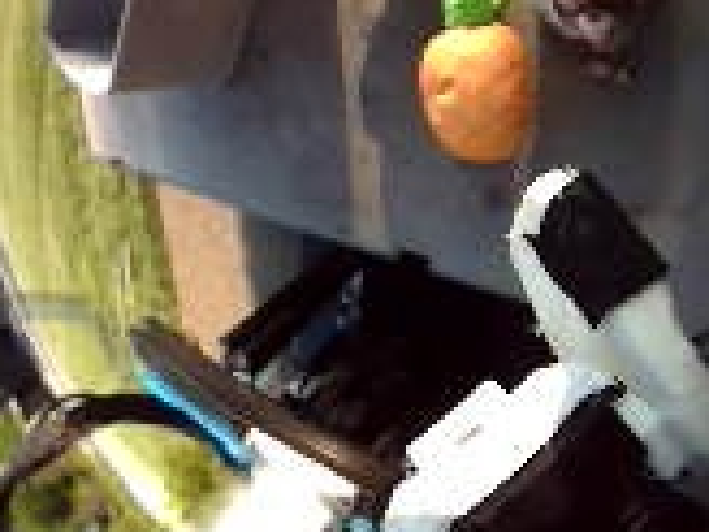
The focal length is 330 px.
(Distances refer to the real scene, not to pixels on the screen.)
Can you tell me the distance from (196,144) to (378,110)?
0.296 metres

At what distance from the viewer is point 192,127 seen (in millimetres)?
427

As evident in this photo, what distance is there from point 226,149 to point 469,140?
1.100ft

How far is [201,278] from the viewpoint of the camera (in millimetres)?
1581

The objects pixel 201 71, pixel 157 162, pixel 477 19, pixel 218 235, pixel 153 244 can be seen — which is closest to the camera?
pixel 477 19

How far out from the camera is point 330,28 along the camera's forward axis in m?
0.279

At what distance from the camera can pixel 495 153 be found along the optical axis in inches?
8.79

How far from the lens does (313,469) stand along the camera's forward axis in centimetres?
30.4

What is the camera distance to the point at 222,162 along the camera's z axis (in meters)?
0.433

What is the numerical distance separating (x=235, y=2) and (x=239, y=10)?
1.5 centimetres

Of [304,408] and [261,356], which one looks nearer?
[261,356]

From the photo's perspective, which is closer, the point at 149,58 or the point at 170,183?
the point at 149,58

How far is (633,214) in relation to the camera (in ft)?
0.803

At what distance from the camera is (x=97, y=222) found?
196.1 cm

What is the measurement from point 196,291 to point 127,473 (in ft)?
12.148

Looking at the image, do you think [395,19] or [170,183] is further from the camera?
[170,183]

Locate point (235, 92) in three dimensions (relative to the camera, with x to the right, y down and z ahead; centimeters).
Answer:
(-15.0, -21.7, 36.6)

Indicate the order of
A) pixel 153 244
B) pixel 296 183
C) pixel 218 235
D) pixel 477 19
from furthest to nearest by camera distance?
1. pixel 153 244
2. pixel 218 235
3. pixel 296 183
4. pixel 477 19

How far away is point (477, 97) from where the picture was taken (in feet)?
0.627

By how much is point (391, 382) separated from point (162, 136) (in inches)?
22.06

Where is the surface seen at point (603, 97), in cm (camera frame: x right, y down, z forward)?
(21.0, -13.3, 21.2)

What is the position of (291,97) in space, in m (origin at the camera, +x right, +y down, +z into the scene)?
(-0.070, -0.189, 0.337)

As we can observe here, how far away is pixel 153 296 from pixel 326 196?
2009 millimetres
